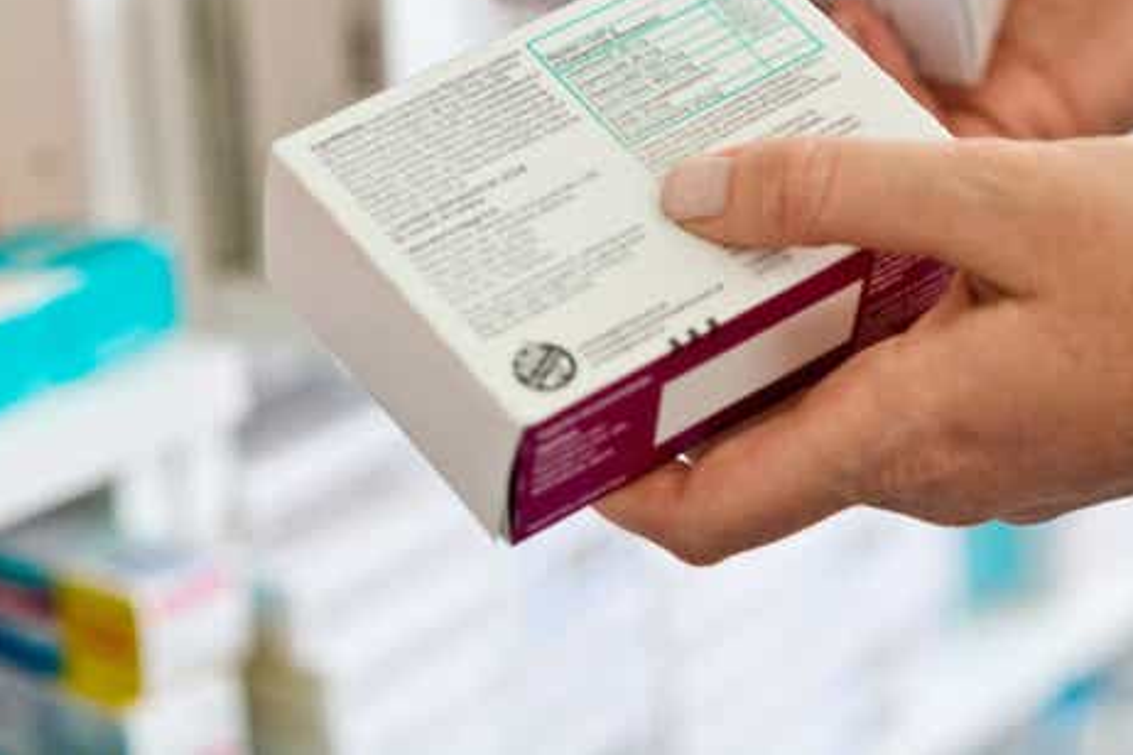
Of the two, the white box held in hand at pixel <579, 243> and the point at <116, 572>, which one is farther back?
the point at <116, 572>
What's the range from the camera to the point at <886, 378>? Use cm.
around 65.6 cm
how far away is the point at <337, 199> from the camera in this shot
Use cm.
around 64.5 cm
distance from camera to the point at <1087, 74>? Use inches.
around 33.4 in
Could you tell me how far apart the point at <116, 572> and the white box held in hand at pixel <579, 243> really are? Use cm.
around 22.4 cm
